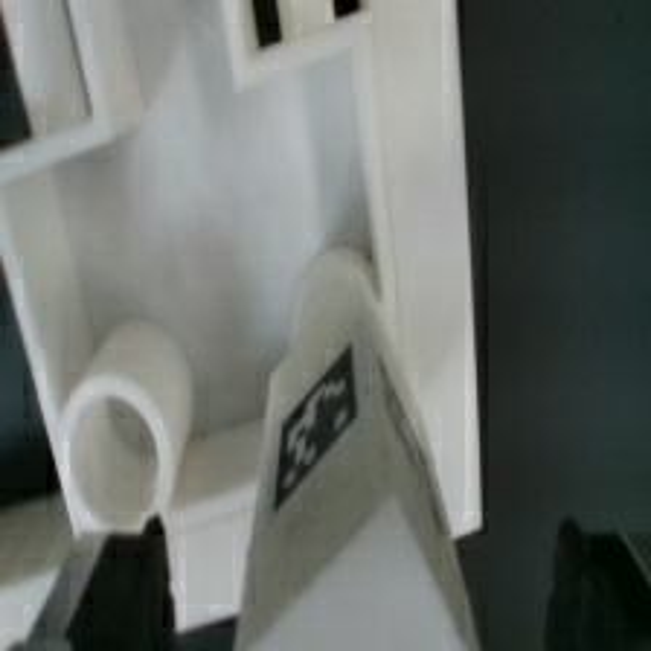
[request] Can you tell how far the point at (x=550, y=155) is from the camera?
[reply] About 150 mm.
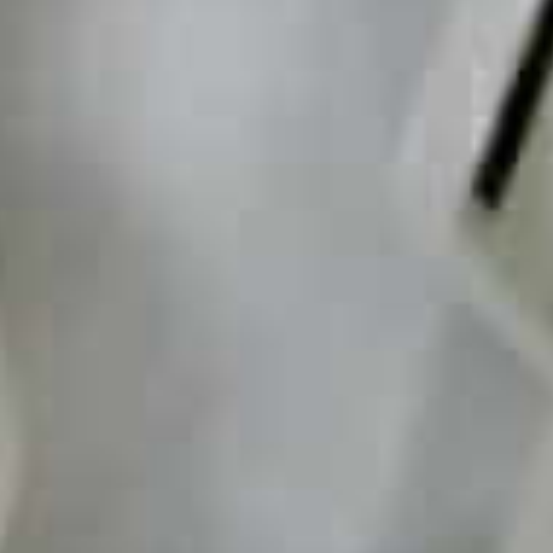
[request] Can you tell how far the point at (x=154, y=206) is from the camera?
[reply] About 131 mm.
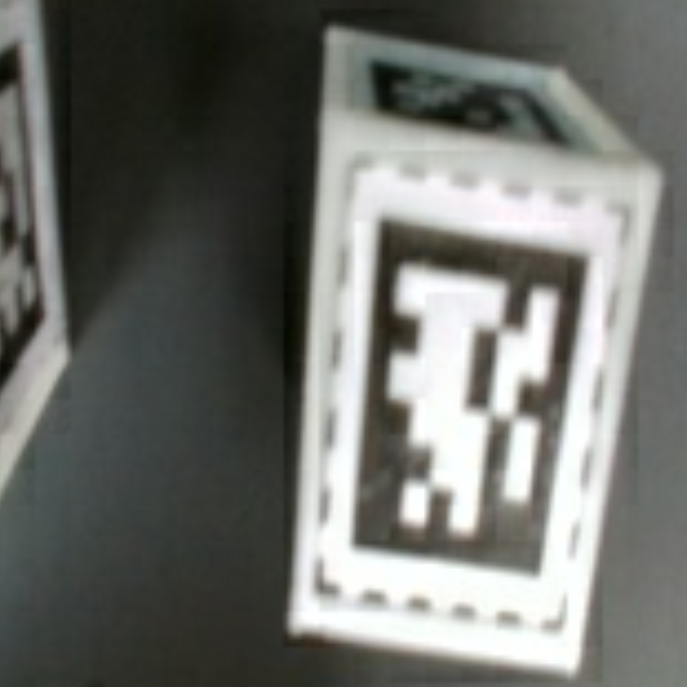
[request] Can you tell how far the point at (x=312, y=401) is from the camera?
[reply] About 68 mm.
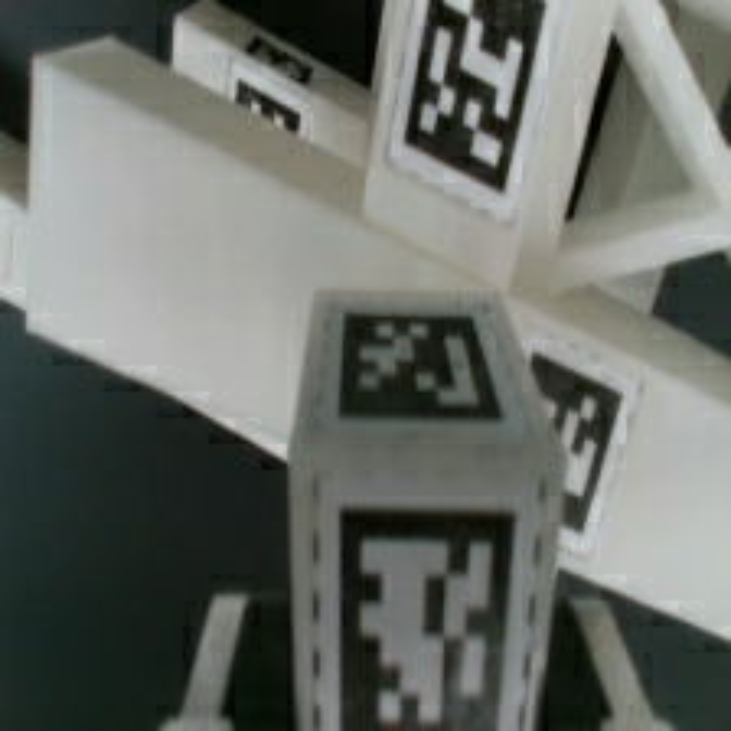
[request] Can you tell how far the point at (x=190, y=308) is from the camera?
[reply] About 105 mm.
